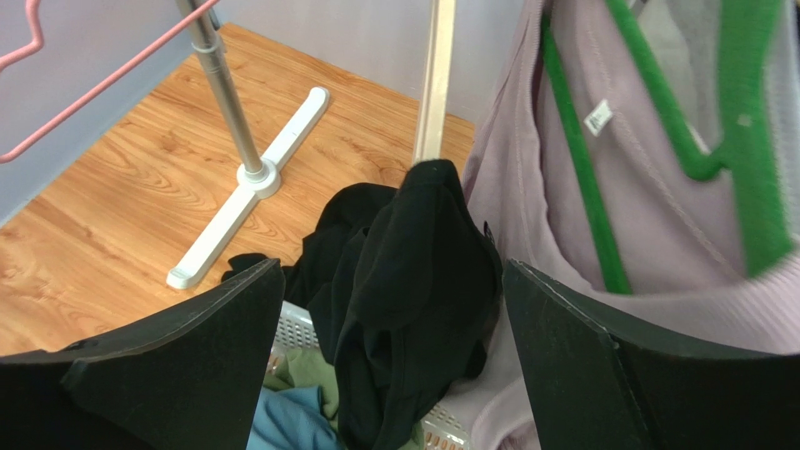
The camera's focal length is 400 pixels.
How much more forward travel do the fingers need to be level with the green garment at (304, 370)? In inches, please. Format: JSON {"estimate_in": 2.6}
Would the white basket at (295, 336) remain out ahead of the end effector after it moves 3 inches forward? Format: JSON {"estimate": true}
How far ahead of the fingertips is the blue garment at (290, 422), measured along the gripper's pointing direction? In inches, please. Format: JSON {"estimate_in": 0.3}
